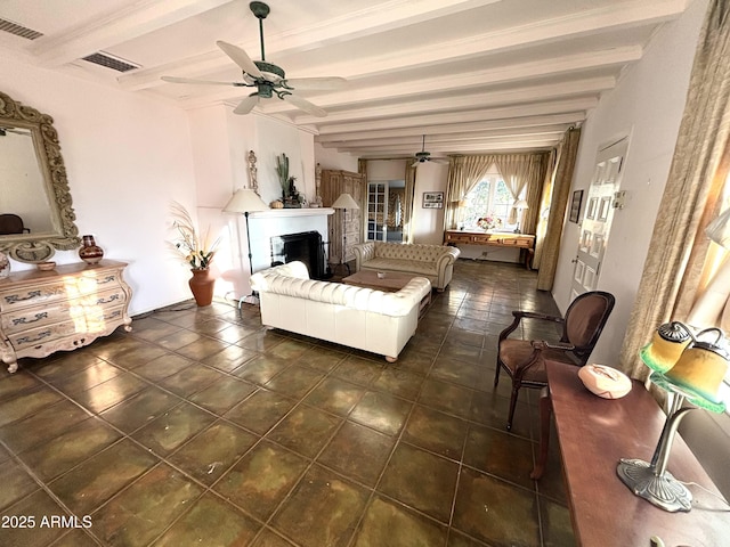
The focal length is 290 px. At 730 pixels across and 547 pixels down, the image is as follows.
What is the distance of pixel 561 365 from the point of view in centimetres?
156

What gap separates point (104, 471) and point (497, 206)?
805 centimetres

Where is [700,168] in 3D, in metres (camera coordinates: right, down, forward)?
(1.51, -0.47, 1.30)

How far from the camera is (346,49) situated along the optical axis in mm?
2533

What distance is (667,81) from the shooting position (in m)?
1.97

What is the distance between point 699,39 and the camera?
1419 millimetres

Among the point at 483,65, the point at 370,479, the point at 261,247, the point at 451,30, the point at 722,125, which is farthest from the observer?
the point at 261,247

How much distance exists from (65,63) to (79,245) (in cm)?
177

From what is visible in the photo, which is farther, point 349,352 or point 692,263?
point 349,352

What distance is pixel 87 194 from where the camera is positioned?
326cm

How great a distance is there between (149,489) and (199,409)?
62cm

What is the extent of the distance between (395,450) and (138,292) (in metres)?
3.87

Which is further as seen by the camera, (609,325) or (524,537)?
(609,325)

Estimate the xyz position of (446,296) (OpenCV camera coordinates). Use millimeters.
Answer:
(1362, 391, 4832)

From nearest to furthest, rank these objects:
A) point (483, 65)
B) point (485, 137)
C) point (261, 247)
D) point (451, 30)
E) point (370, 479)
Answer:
1. point (370, 479)
2. point (451, 30)
3. point (483, 65)
4. point (261, 247)
5. point (485, 137)

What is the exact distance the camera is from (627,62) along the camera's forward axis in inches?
96.1

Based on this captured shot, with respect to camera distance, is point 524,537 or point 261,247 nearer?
point 524,537

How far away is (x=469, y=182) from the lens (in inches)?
289

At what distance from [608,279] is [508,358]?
1.33m

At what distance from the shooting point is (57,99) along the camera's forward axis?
297 cm

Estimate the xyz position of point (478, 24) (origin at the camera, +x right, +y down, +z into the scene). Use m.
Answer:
(0.83, -1.82, 2.11)

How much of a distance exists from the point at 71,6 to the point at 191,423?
10.0 ft

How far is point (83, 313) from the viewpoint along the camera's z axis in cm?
292
